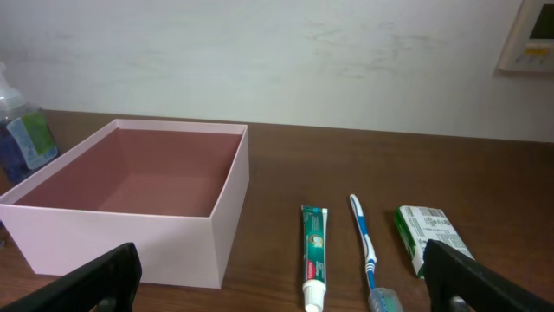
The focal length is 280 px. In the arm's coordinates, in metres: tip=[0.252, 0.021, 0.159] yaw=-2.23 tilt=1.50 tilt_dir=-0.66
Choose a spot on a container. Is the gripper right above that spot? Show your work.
Container: pixel (164, 246)
Going straight down, the gripper lands: below the picture
Offset right in the picture ≈ -0.095 m
Offset up in the picture ≈ 0.111 m
Picture right, in the arm's axes = (cos(yaw), sin(yaw)) = (cos(-2.23), sin(-2.23)) = (-0.612, -0.790)
Picture up, in the arm's axes = (-sin(yaw), cos(yaw)) = (0.790, -0.612)
Move = offset right · picture right + offset up · picture up = -0.095 · (-0.612, -0.790) + 0.111 · (0.790, -0.612) = (0.146, 0.007) m
Target = tip + move = (0.252, 0.021) + (0.146, 0.007) = (0.398, 0.028) m
Distance to move = √(0.146² + 0.007²) = 0.146 m
Lined up (within 0.02 m)? 0.146 ≥ 0.02, so no
